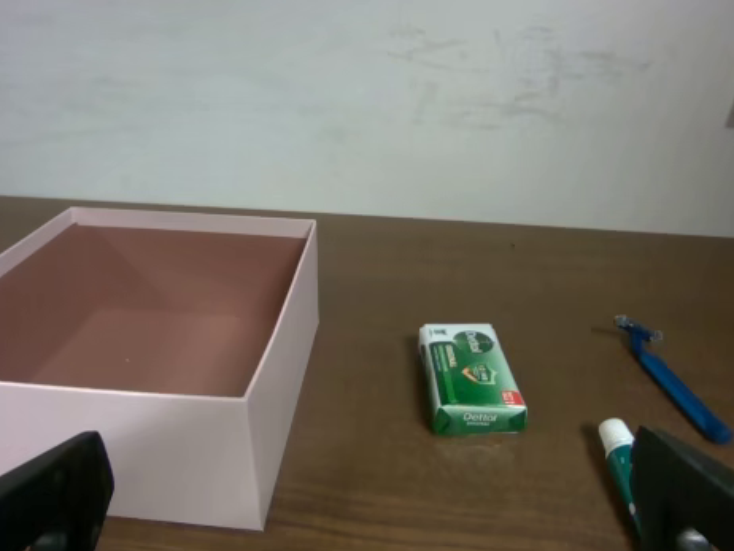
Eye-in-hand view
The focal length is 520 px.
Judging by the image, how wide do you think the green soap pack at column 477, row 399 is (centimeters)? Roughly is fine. Probably around 6 cm.
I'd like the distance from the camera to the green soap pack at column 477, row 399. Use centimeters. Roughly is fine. About 32 cm.
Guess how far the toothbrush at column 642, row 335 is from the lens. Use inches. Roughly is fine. Depth: 16 in.
